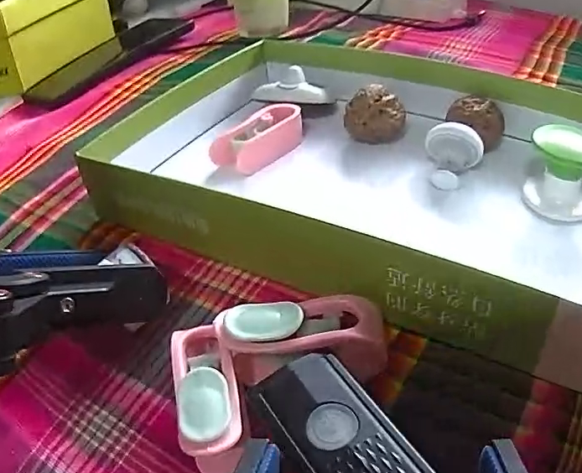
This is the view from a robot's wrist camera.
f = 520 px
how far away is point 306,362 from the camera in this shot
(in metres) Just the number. 0.130
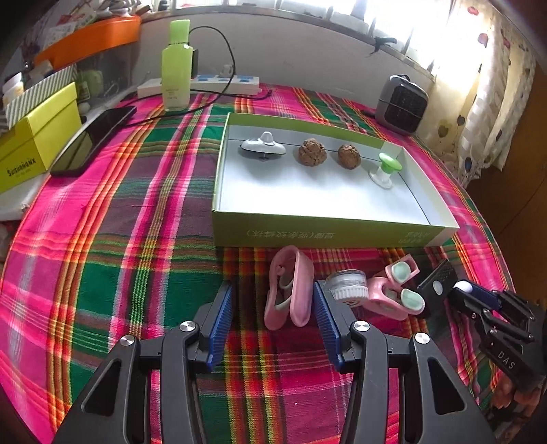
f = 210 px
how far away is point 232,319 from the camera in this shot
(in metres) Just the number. 0.116
